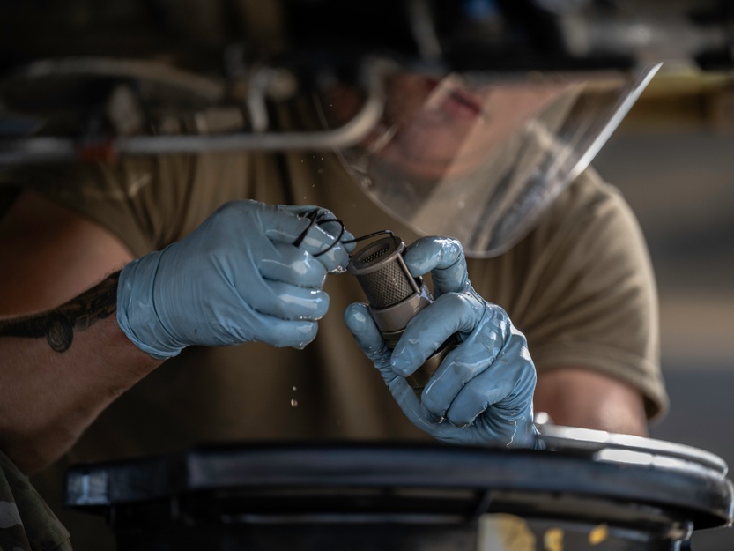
Question: depth of the black wire at (338, 238)
Answer: 31.8 inches

Question: Looking at this photo, what's the depth of the face shield at (480, 149)?
Answer: 42.3 inches

Question: What's the distance to the blue nitrile glove at (234, 280) from the camera position?
Answer: 32.4 inches

Question: The face shield at (480, 149) from the black wire at (338, 238), distance?
Answer: 11.8 inches

